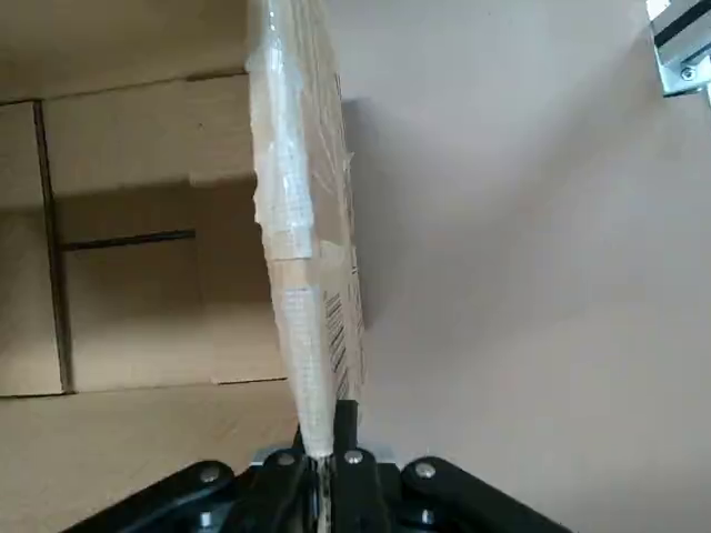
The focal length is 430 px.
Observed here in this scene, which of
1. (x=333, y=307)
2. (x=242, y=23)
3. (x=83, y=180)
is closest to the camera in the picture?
(x=333, y=307)

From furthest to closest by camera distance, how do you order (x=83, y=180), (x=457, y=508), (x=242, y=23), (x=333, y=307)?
(x=83, y=180), (x=242, y=23), (x=333, y=307), (x=457, y=508)

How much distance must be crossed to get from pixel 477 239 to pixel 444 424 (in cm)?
15.3

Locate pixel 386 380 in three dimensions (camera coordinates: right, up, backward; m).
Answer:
(0.023, -0.090, -0.347)

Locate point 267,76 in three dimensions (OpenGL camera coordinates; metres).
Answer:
(-0.021, 0.045, -0.099)

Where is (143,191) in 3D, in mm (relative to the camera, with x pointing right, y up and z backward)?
(-161, 58, -323)

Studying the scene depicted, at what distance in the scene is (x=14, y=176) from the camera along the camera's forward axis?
1.071 ft

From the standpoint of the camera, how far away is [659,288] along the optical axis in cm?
35.0

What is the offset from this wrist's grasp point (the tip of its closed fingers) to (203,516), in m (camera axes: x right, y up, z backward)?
(-0.026, -0.001, 0.060)

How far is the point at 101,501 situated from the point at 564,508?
1.114ft

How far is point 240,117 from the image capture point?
303 millimetres

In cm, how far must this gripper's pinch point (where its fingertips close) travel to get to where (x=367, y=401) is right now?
19.9

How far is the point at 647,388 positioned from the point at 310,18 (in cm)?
37.6

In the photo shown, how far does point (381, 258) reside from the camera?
13.75 inches

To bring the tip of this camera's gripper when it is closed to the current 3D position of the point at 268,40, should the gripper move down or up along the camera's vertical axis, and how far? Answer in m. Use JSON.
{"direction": "up", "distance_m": 0.107}

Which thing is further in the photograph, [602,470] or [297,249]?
[602,470]

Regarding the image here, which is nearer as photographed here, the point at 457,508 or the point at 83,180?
the point at 457,508

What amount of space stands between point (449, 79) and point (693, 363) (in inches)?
12.10

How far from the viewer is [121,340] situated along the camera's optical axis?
32.8 cm

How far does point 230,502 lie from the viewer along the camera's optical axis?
0.10 m

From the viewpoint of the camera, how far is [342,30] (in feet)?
1.16

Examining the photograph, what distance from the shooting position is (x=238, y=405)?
27.0cm

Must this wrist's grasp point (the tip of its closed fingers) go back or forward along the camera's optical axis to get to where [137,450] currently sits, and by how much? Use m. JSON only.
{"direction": "forward", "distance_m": 0.050}

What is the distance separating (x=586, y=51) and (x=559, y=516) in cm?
38.2

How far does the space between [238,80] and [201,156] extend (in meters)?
0.06

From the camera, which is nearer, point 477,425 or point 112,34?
point 112,34

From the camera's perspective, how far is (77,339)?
1.079ft
